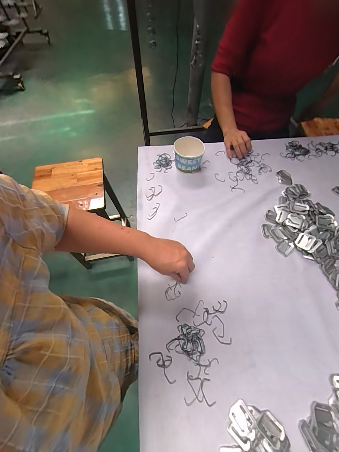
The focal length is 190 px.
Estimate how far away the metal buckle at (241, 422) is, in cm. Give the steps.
Endpoints: (241, 399), (241, 437)
Physical size ≈ 6.5 cm
Size in pixels = 437 - 399 = 38 px
Depth = focal length * physical size / size in pixels = 190 * 6.5 / 38 = 32.5 cm
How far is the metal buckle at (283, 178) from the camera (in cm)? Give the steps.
Endpoints: (276, 172), (292, 184)
Physical size ≈ 6.3 cm
Size in pixels = sqrt((292 - 276)^2 + (184 - 172)^2) = 20 px
Depth = focal length * physical size / size in pixels = 190 * 6.3 / 20 = 59.9 cm
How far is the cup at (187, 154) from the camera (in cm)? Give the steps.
Endpoints: (188, 136), (188, 173)
Physical size ≈ 11.9 cm
Size in pixels = 173 - 136 = 37 px
Depth = focal length * physical size / size in pixels = 190 * 11.9 / 37 = 61.1 cm
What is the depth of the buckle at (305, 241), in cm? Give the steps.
Endpoints: (295, 240), (313, 247)
Physical size ≈ 4.7 cm
Size in pixels = sqrt((313 - 295)^2 + (247 - 240)^2) = 19 px
Depth = focal length * physical size / size in pixels = 190 * 4.7 / 19 = 47.0 cm
